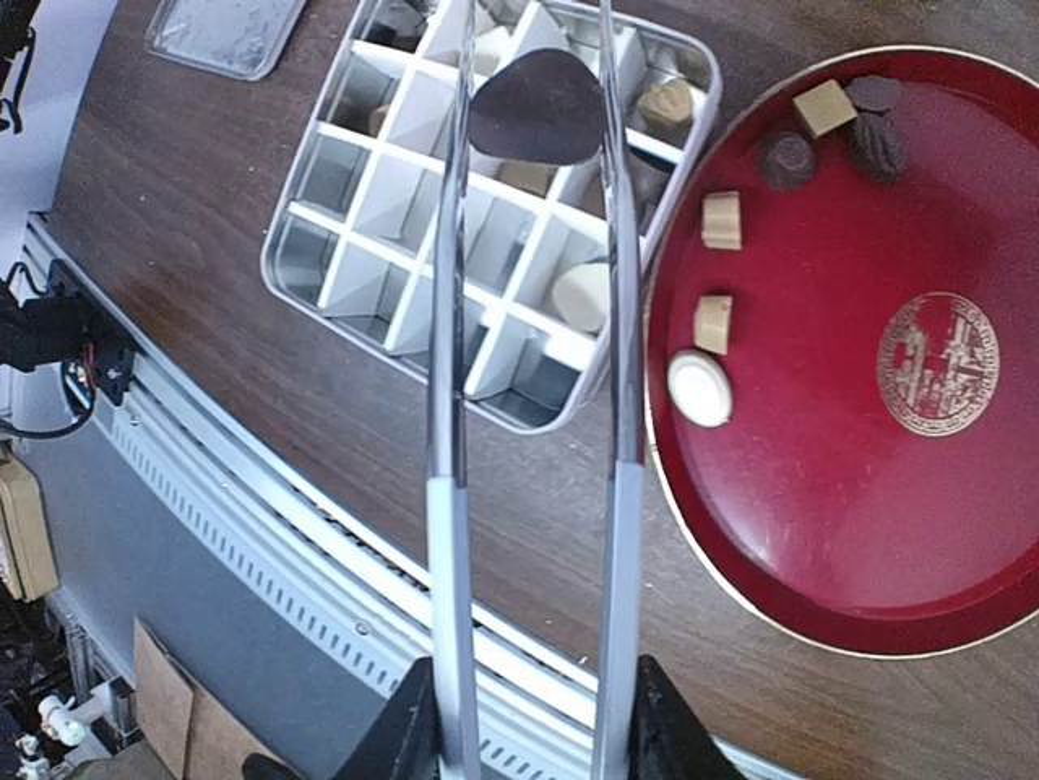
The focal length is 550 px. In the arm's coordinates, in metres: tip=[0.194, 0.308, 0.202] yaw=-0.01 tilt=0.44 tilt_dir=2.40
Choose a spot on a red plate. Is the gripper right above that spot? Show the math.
Red plate: pixel (861, 504)
Spot straight below the gripper: (653, 458)
Offset right in the image ≈ 0.108 m
Offset up in the image ≈ -0.026 m
Image right, in the arm's axes = (cos(yaw), sin(yaw)) = (cos(-0.01), sin(-0.01)) = (1.000, -0.010)
Image up, in the arm's axes = (-sin(yaw), cos(yaw)) = (0.010, 1.000)
Move = offset right · image right + offset up · image up = 0.108 · (1.000, -0.010) + (-0.026) · (0.010, 1.000) = (0.108, -0.027) m
New position = tip + move = (0.194, 0.308) + (0.108, -0.027) = (0.302, 0.281) m
Length of the move = √(0.108² + (-0.027)²) = 0.111 m
Lined up (within 0.02 m)? 0.111 ≥ 0.02, so no
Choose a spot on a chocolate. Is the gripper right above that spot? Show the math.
Chocolate: pixel (784, 163)
Spot straight below the gripper: (653, 458)
Offset right in the image ≈ 0.062 m
Offset up in the image ≈ 0.136 m
Image right, in the arm's axes = (cos(yaw), sin(yaw)) = (cos(-0.01), sin(-0.01)) = (1.000, -0.010)
Image up, in the arm's axes = (-sin(yaw), cos(yaw)) = (0.010, 1.000)
Move = offset right · image right + offset up · image up = 0.062 · (1.000, -0.010) + 0.136 · (0.010, 1.000) = (0.063, 0.135) m
New position = tip + move = (0.194, 0.308) + (0.063, 0.135) = (0.257, 0.443) m
Length of the move = √(0.063² + 0.135²) = 0.149 m
Lined up (within 0.02 m)? 0.149 ≥ 0.02, so no
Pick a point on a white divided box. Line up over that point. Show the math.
White divided box: pixel (348, 252)
Spot straight below the gripper: (653, 458)
Offset right in the image ≈ -0.142 m
Offset up in the image ≈ 0.101 m
Image right, in the arm's axes = (cos(yaw), sin(yaw)) = (cos(-0.01), sin(-0.01)) = (1.000, -0.010)
Image up, in the arm's axes = (-sin(yaw), cos(yaw)) = (0.010, 1.000)
Move = offset right · image right + offset up · image up = -0.142 · (1.000, -0.010) + 0.101 · (0.010, 1.000) = (-0.141, 0.102) m
New position = tip + move = (0.194, 0.308) + (-0.141, 0.102) = (0.053, 0.410) m
Length of the move = √((-0.141)² + 0.102²) = 0.174 m
Already lined up (within 0.02 m)? 0.174 ≥ 0.02, so no
